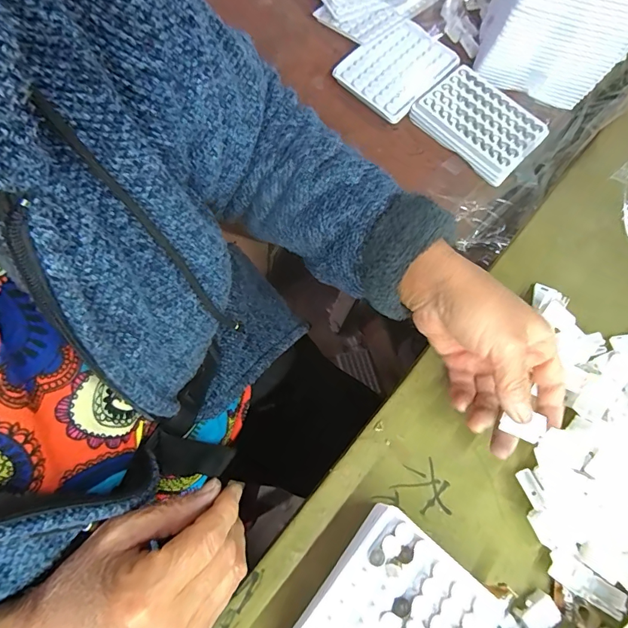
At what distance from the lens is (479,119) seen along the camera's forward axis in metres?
0.456

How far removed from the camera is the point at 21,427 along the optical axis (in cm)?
19.6

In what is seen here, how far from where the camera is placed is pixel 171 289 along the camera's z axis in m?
0.264

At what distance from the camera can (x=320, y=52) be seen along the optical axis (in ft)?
1.627

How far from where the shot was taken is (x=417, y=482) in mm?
315

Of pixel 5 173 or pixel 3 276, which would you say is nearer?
pixel 5 173

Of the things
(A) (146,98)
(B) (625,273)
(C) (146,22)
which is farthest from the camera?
(B) (625,273)

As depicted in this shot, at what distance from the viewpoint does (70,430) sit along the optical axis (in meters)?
0.234

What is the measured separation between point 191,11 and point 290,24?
359 millimetres

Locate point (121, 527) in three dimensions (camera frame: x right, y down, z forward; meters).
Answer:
(-0.105, 0.116, 0.230)

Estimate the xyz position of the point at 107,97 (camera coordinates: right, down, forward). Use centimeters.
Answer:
(-8.7, -9.2, 18.1)

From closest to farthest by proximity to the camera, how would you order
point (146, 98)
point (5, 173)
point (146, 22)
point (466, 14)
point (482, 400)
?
point (5, 173), point (146, 22), point (146, 98), point (482, 400), point (466, 14)

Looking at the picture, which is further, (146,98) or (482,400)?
(482,400)

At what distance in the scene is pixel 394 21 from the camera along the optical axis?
496 millimetres

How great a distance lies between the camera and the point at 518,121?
1.496ft

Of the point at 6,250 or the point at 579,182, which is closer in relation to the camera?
the point at 6,250

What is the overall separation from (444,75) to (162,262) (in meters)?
0.410

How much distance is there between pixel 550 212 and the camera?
0.409 meters

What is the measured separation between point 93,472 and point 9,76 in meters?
0.205

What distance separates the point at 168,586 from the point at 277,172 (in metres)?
0.272

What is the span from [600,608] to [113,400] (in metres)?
0.362

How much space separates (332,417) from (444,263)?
28.7 centimetres

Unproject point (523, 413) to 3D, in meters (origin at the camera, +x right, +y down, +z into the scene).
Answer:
(0.138, 0.066, 0.274)
